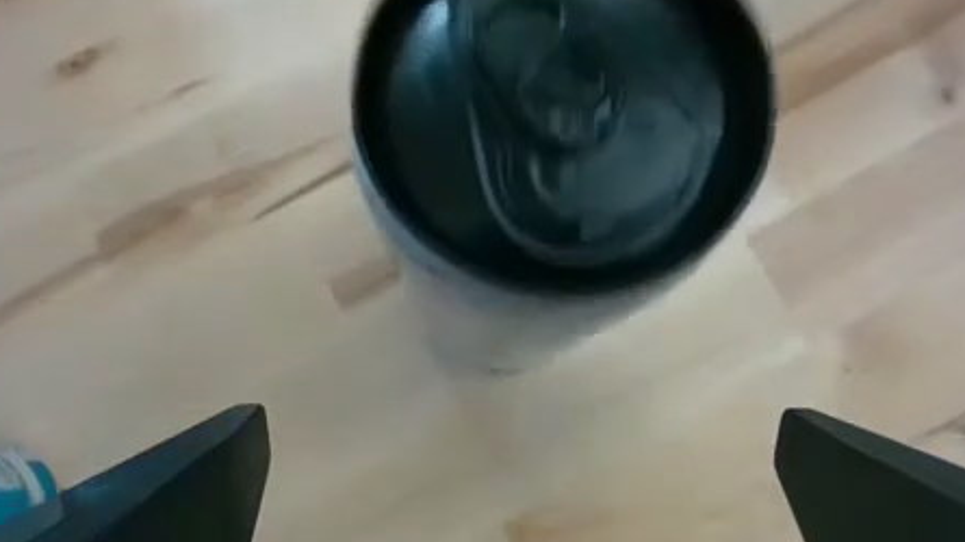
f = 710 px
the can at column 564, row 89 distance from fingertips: 5.3 cm
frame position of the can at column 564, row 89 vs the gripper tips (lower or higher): higher
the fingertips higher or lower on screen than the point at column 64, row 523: higher
